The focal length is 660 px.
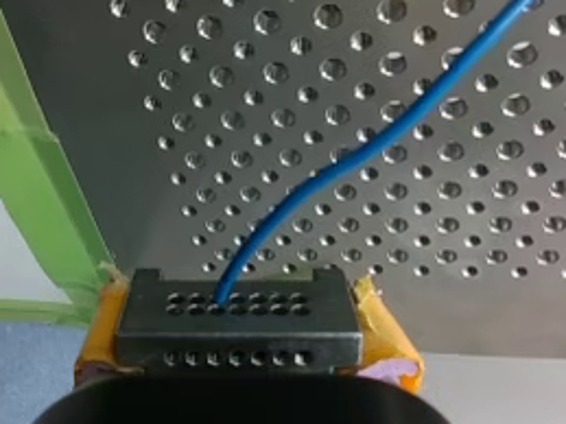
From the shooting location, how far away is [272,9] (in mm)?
219

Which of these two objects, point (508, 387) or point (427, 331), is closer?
point (427, 331)

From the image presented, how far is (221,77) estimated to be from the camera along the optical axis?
0.244m

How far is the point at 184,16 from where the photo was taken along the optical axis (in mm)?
224

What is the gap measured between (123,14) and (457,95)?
12.0 cm

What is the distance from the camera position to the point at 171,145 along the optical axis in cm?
27.0

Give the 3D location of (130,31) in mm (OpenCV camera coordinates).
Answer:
(-54, -64, 231)

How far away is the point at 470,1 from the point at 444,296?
0.502ft

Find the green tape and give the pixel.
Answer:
(22, 151)

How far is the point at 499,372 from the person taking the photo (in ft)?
1.205

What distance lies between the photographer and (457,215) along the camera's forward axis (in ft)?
0.918

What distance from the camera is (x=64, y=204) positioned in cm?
30.4

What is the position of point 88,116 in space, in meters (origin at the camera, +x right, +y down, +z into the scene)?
(-0.079, -0.039, 0.263)

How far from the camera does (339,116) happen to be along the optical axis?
0.251 metres

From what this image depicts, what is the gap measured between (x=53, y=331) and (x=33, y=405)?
0.241 feet

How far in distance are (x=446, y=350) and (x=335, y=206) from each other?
12.0 centimetres

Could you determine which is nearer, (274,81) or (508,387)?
(274,81)

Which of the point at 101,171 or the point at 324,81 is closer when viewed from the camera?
the point at 324,81
